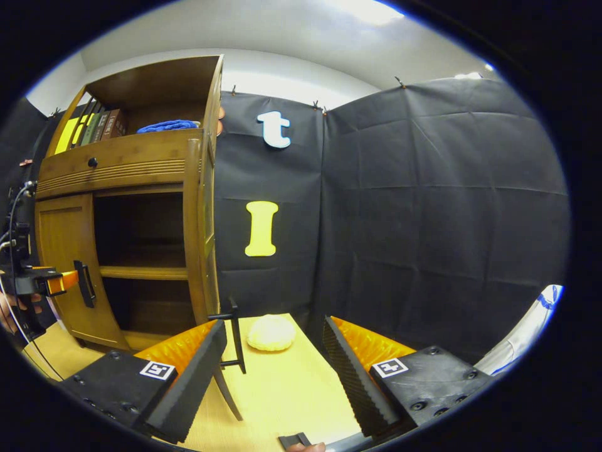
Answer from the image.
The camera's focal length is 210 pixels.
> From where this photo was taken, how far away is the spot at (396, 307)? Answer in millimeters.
715 mm from the camera.
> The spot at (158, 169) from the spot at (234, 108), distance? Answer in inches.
Roughly 33.7 in.
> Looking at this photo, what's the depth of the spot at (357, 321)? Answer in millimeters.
I'd say 879 mm.
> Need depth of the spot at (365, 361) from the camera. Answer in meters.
The depth is 0.078 m.
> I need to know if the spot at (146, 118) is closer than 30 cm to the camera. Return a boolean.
False
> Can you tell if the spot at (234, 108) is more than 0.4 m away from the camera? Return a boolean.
True
